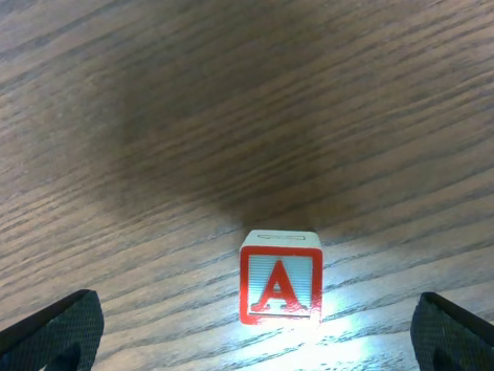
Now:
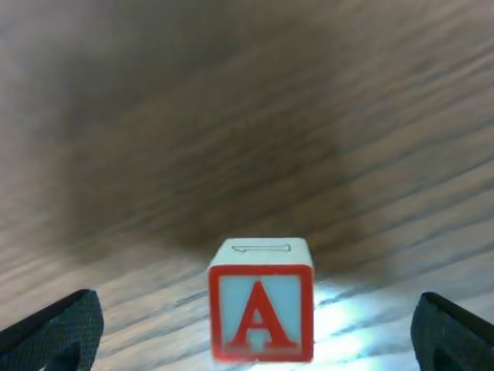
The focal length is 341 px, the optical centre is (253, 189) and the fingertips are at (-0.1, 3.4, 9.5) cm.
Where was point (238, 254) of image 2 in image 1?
[263, 239]
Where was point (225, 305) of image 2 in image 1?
[252, 279]
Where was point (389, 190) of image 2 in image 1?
[388, 195]
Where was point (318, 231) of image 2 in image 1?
[328, 226]
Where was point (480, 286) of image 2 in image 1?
[464, 280]
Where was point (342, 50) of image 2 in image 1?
[353, 81]
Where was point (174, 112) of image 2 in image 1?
[215, 124]
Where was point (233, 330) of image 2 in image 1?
[257, 299]
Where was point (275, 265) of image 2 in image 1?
[294, 248]
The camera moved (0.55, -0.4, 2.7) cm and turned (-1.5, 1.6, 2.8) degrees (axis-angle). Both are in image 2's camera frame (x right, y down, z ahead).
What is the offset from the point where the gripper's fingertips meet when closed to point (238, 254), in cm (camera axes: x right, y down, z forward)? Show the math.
Match in image 1: (263, 239)
Lens distortion: small
With the camera's turn undone = (263, 239) rotated by (1.5, -1.6, -2.8) degrees = (256, 230)
Parallax in y = 230 - 254 = -24 px
Pixels from centre = 230 - 189 = 41 px
Depth = (focal length * move down - pixels from centre * move ahead) / parallax = (341 * (-0.4) - 41 * 2.7) / (-24) = (-136.4 - 110.7) / (-24) = -247.1 / (-24) = 10.3 cm
Right of the camera = (x - centre x) * depth / focal length = (238 - 253) * 10.3 / 341 = -0.5 cm
Down from the camera = (y - centre y) * depth / focal length = (254 - 189) * 10.3 / 341 = 2.0 cm
From the fingertips = (right, down, depth) - fingertips = (-0.5, 2.0, 10.3) - (-0.1, 3.4, 9.5) = (-0.4, -1.4, 0.8) cm
Between the fingers? maybe
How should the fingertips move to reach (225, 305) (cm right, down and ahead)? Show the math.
Match in image 1: (252, 279)
Lens distortion: small
With the camera's turn undone = (252, 279) rotated by (1.5, -1.6, -2.8) degrees = (247, 270)
Parallax in y = 270 - 305 = -35 px
Pixels from centre = 270 - 189 = 81 px
Depth = (focal length * move down - pixels from centre * move ahead) / parallax = (341 * (-0.4) - 81 * 2.7) / (-35) = (-136.4 - 218.7) / (-35) = -355.1 / (-35) = 10.1 cm
Right of the camera = (x - centre x) * depth / focal length = (225 - 253) * 10.1 / 341 = -0.8 cm
Down from the camera = (y - centre y) * depth / focal length = (305 - 189) * 10.1 / 341 = 3.4 cm
From the fingertips = (right, down, depth) - fingertips = (-0.8, 3.4, 10.1) - (-0.1, 3.4, 9.5) = (-0.7, 0.0, 0.6) cm
Between the fingers? yes
